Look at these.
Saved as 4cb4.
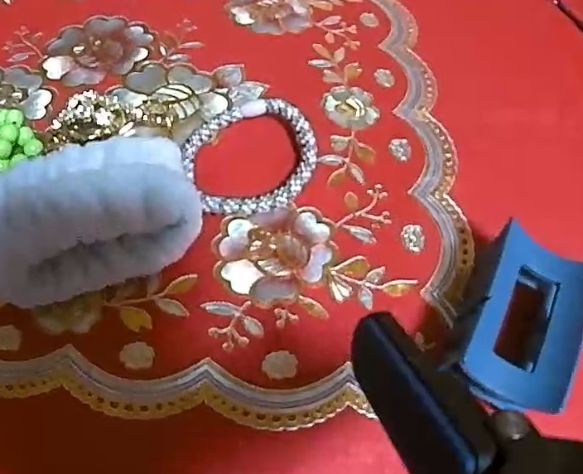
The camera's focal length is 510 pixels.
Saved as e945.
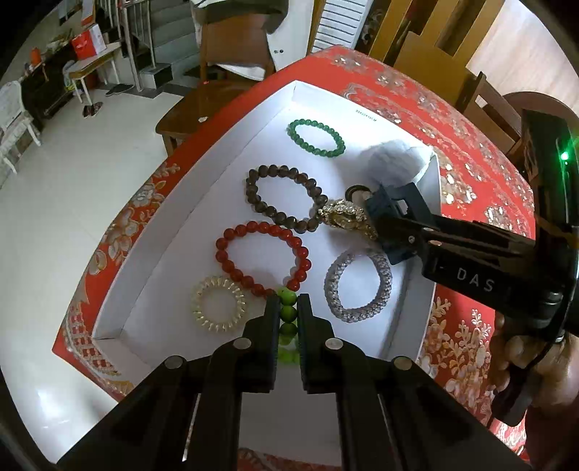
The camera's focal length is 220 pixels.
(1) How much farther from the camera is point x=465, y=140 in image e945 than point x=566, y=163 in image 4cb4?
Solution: 11.4cm.
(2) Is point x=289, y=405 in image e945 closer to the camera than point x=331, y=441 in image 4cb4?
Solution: Yes.
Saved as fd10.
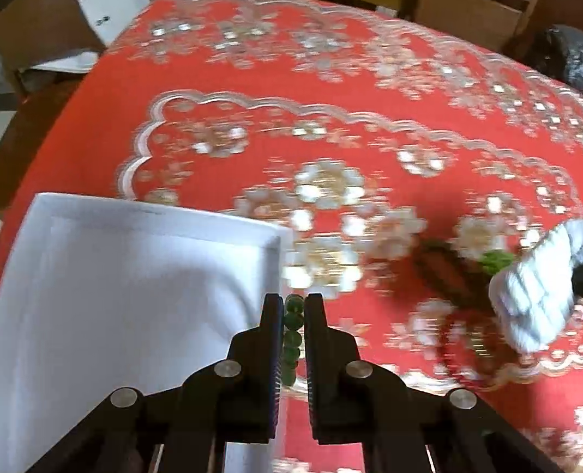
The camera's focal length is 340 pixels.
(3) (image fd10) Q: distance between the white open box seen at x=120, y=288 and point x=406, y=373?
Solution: 22.1cm.
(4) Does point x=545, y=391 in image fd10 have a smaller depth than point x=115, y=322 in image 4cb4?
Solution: No.
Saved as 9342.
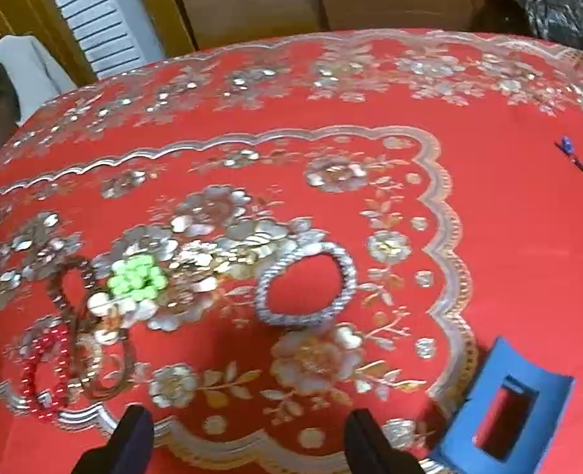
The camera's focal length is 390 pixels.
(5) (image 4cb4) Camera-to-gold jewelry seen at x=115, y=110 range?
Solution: 22.4cm.
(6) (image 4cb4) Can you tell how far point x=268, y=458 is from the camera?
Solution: 16.7cm.
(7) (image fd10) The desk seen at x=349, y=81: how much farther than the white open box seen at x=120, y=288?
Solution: 14.0cm.
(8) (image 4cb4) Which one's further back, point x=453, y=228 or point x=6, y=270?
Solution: Point x=453, y=228.
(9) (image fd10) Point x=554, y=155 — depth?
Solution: 37.8cm.
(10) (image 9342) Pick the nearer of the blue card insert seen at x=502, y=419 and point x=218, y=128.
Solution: The blue card insert seen at x=502, y=419.
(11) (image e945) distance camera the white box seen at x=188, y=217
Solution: 17.0cm.
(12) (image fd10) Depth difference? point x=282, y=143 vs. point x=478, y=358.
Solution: 6.8cm.
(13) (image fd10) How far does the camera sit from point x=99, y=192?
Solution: 25.9cm.
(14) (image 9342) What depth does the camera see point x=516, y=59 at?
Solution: 40.2cm.
